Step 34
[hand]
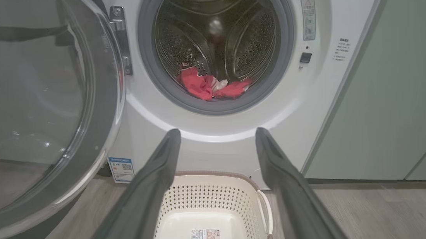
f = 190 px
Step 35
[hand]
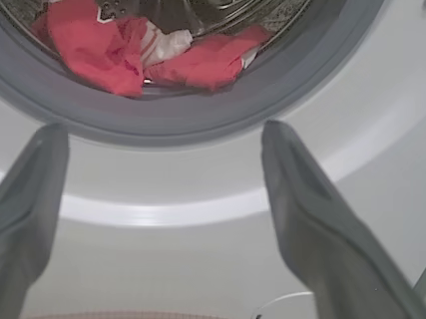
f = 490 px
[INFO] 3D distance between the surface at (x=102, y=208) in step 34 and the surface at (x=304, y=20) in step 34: 77.5 centimeters
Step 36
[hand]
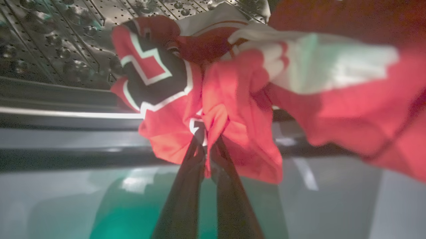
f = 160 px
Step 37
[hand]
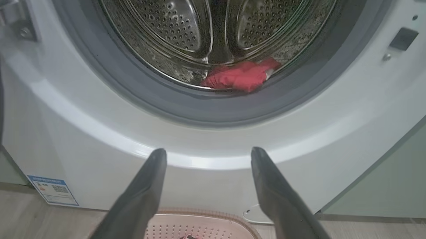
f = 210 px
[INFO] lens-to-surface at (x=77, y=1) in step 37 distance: 22.5 centimeters
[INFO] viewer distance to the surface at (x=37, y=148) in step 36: 12.3 centimeters
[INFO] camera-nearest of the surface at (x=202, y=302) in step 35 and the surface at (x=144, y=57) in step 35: the surface at (x=144, y=57) in step 35
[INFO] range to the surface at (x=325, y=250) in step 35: 7.8 centimeters
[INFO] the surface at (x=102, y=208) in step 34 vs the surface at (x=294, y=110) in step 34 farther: the surface at (x=102, y=208) in step 34
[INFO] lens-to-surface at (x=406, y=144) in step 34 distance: 57.2 centimeters
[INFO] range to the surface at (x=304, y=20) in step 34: 39.4 centimeters
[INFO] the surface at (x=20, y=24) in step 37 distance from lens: 23.1 centimeters
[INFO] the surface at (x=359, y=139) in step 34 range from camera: 55.7 centimeters
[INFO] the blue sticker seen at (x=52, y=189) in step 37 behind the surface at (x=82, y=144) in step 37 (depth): 9.7 centimeters
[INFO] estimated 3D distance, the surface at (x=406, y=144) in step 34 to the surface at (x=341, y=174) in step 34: 22.7 centimeters
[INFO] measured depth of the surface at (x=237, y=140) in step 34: 54.5 centimeters
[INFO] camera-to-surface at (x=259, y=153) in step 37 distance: 9.8 centimeters
